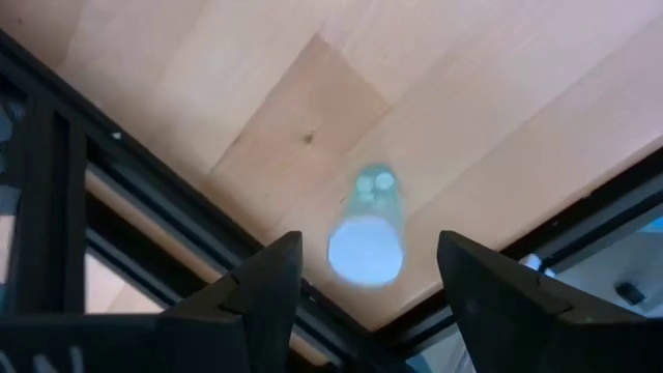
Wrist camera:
How far does the hand need to go straight ahead to be even with the small pale greenish bottle seen at <367, 245>? [meters] Answer: 0.011
Left/right offset of the small pale greenish bottle seen at <367, 245> with respect to the end effector? [meters] Answer: right by 0.002
